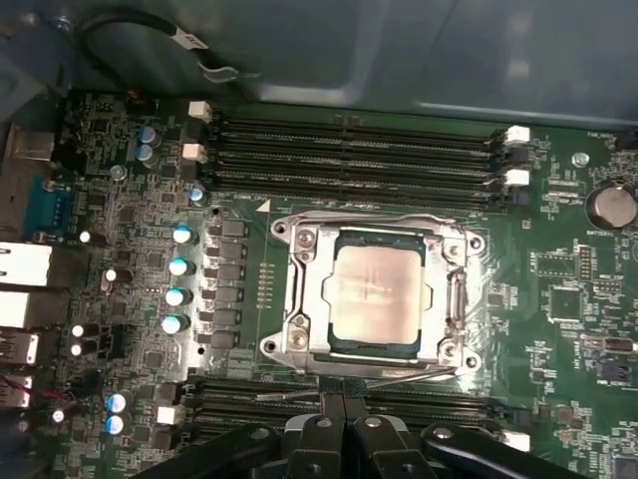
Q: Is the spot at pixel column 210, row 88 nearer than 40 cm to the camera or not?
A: Yes
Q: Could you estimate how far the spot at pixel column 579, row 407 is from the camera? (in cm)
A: 18.5 cm
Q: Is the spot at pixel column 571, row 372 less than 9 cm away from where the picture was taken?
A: No
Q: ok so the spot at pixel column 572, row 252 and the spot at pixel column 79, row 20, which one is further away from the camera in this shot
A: The spot at pixel column 572, row 252
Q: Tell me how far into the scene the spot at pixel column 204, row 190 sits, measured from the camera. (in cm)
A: 19.1 cm
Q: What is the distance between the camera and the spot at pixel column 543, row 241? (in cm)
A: 19.4 cm
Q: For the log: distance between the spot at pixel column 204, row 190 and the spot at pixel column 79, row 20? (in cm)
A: 8.1 cm
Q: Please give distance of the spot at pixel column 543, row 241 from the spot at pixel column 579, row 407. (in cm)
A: 8.0 cm
